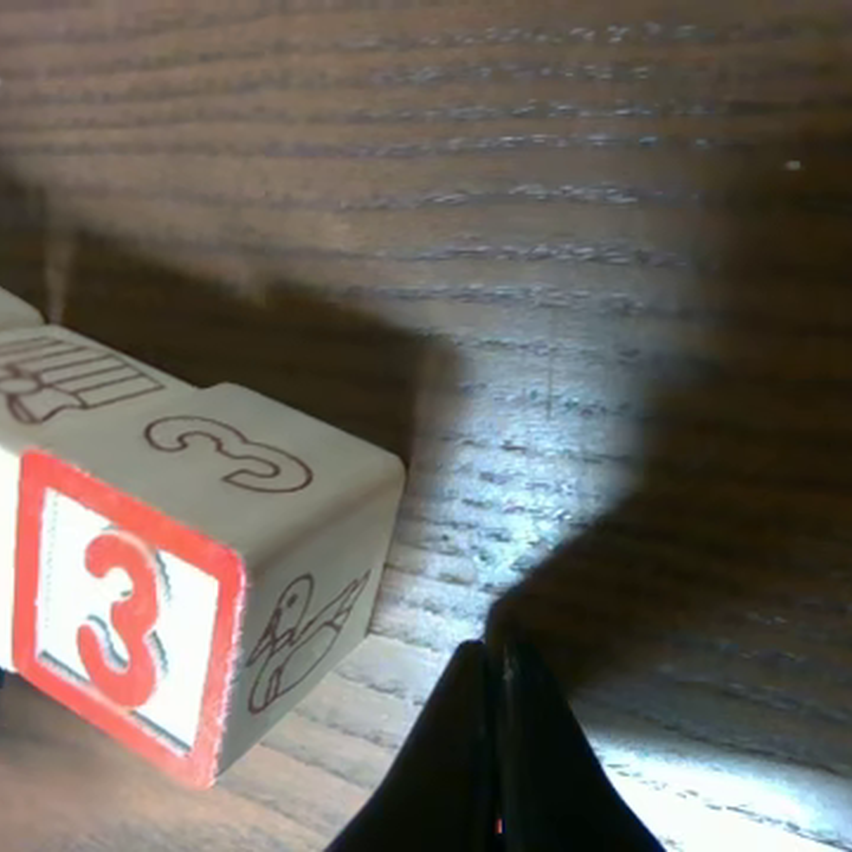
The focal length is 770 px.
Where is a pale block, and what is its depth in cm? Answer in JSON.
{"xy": [204, 519], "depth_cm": 7.3}
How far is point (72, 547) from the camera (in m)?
0.078
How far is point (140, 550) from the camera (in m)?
0.074
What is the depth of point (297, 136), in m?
0.089
